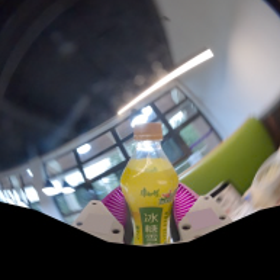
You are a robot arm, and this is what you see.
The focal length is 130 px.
Operator: From where this photo was taken, how far away is the plastic bottle seen at column 150, row 187, in metres?
Robot: 0.09 meters
Operator: From where this photo was taken, how far away is the spot at column 196, row 144, in metres?
Robot: 3.05 meters
Operator: From where this photo was taken, how far away is the spot at column 157, row 67, in metres?
Robot: 2.64 meters
Operator: From where this photo was taken, how far away is the spot at column 74, row 151, in metres?
Robot: 3.58 meters
Operator: From where this photo was taken, how far away is the spot at column 184, row 161, in metres?
Robot: 3.01 meters
